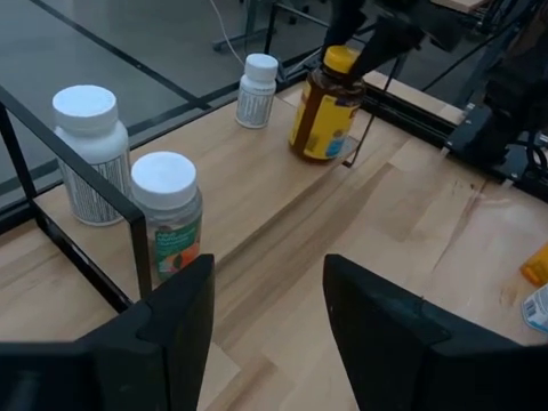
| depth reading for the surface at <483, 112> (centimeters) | 75.5 |
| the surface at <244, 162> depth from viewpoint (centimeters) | 49.0 |
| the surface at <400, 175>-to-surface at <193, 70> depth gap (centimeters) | 211.9 |
